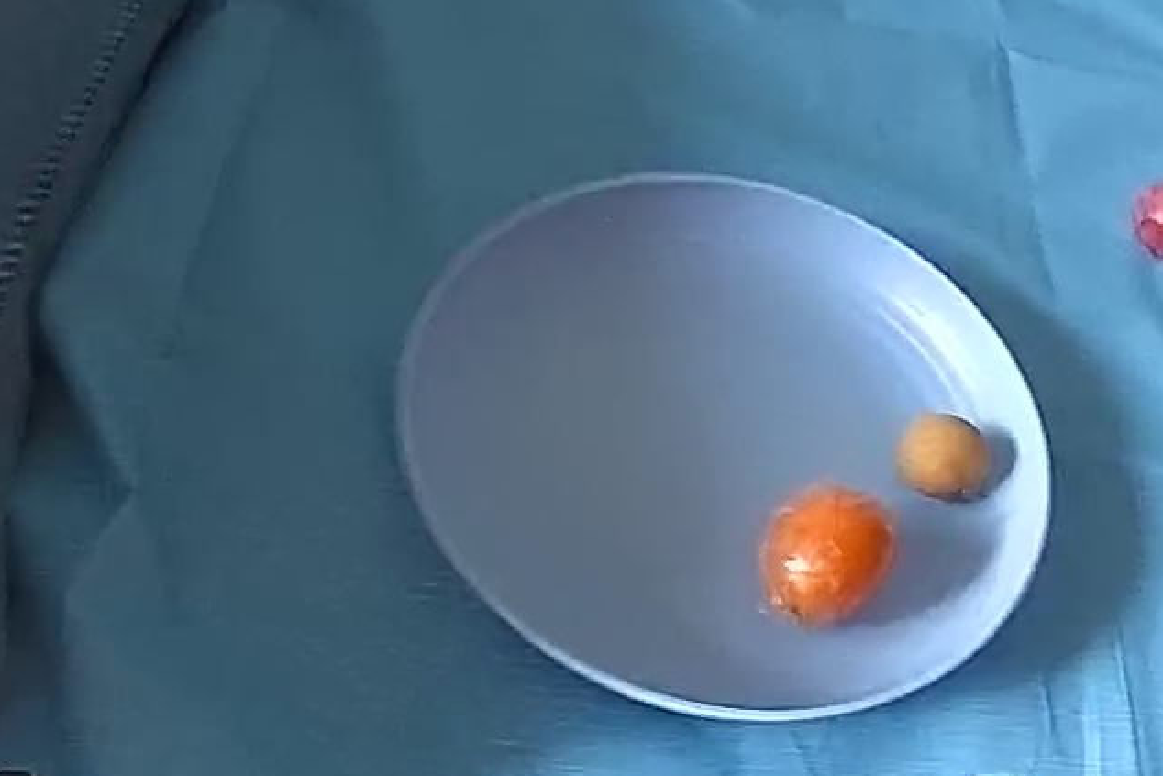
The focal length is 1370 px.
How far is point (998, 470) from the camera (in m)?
0.41
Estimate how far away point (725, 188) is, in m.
0.46
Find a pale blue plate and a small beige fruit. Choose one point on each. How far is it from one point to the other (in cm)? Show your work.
Pale blue plate: pixel (641, 364), depth ≈ 43.3 cm
Small beige fruit: pixel (945, 463), depth ≈ 40.1 cm
Difference in the image plane ≈ 9.6 cm
Depth difference = 43.3 - 40.1 = 3.2 cm
Distance = √(difference in the image plane² + depth difference²) = √(9.6² + 3.2²) = 10.1 cm
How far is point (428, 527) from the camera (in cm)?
39.4
